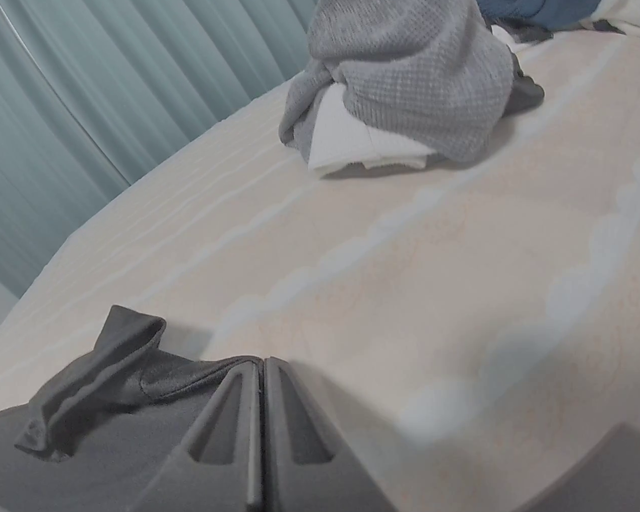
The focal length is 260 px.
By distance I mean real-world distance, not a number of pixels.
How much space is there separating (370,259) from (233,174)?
0.23 meters

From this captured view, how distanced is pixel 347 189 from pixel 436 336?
0.352ft

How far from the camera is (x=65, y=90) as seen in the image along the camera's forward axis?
0.72 metres

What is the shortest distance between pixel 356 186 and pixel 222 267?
0.10m

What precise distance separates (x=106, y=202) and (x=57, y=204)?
0.36 m

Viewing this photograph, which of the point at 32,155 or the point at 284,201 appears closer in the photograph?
the point at 284,201

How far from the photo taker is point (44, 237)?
3.553 ft

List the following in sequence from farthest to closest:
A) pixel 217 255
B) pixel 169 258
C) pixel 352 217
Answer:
pixel 169 258
pixel 217 255
pixel 352 217

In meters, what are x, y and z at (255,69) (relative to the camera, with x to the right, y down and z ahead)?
(-0.266, -0.881, 1.024)

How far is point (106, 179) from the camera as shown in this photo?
105.0 centimetres

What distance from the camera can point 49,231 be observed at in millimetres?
1075

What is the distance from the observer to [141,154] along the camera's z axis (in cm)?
105.4

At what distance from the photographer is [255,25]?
0.90 metres

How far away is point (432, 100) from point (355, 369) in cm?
11.7

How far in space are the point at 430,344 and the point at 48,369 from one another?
0.31m

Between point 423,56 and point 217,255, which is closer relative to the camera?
point 423,56

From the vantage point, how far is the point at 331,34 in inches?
6.24

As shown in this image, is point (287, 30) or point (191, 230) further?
point (287, 30)

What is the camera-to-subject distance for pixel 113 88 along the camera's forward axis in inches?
32.35

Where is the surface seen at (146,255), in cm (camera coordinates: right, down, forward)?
(-18.3, 0.2, 23.7)

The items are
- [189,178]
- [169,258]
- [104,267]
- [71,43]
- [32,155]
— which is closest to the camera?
[169,258]

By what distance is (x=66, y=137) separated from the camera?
0.84 m

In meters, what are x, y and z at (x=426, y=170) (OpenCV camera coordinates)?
(0.063, -0.047, 0.146)
